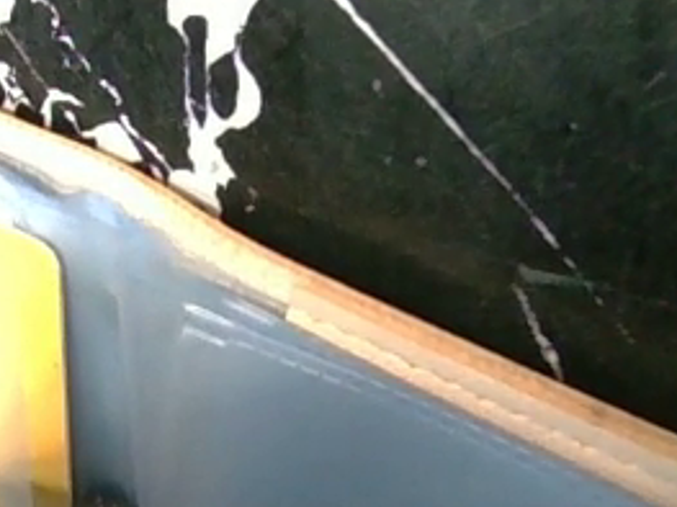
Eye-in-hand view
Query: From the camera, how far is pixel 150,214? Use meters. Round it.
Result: 0.11 m.
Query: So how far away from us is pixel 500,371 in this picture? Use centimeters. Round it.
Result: 10 cm.
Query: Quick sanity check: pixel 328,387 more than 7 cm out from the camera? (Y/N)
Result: Y.
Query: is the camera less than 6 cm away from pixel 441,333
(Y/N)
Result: N.
